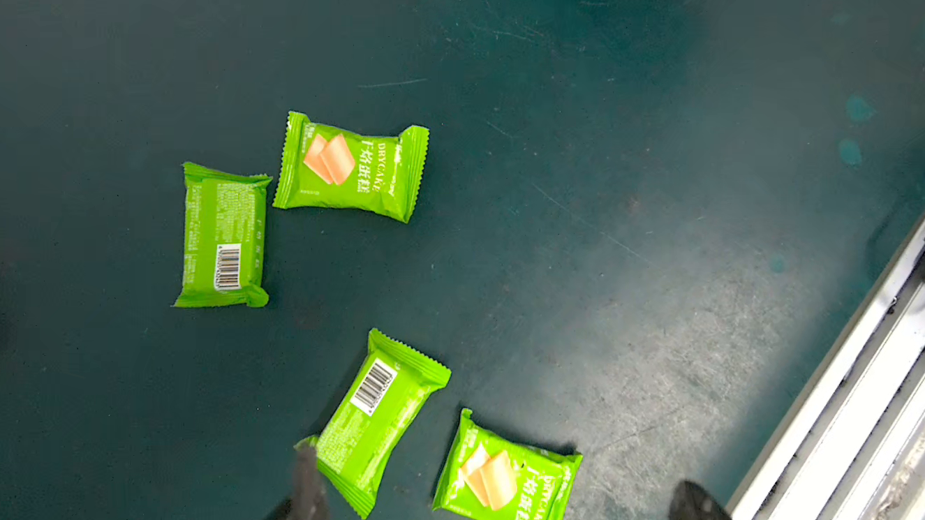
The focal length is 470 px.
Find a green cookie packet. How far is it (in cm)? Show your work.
Pixel: (227, 198)
Edges: (185, 234), (263, 239)
Apparent size = sqrt((263 - 185)^2 + (239 - 234)^2) = 78 px
True size ≈ 4.4 cm
Depth = focal length * true size / apparent size = 470 * 4.4 / 78 = 26.5 cm
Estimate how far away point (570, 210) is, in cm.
29.2
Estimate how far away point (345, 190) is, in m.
0.27
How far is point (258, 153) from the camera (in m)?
0.29
